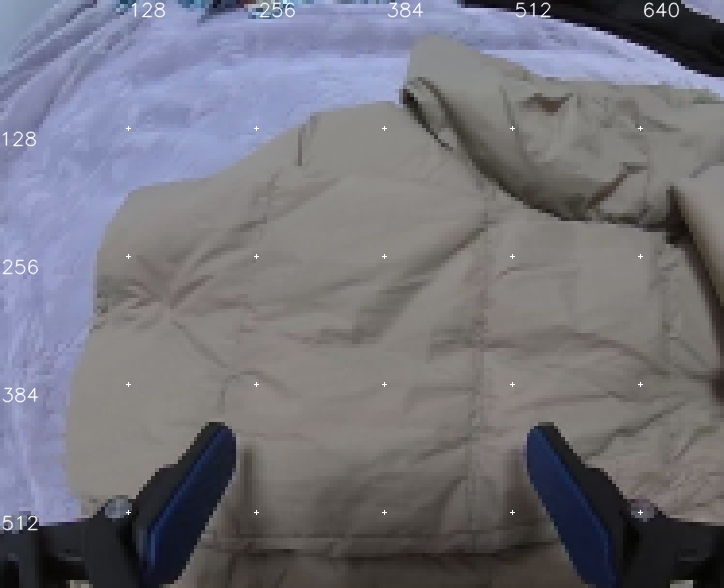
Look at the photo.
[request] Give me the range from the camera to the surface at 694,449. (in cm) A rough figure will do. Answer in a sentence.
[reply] That's 13 cm.
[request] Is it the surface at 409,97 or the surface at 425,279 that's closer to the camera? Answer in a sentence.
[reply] The closer one is the surface at 425,279.
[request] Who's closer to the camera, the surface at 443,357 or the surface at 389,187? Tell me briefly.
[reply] The surface at 443,357, by the look of it.
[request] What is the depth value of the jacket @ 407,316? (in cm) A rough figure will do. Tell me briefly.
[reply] Looks like 15 cm.
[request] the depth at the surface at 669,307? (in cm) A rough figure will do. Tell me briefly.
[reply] 15 cm.
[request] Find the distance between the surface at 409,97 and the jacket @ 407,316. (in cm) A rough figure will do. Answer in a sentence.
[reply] The distance is about 14 cm.
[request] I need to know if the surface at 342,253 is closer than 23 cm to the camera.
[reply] Yes.
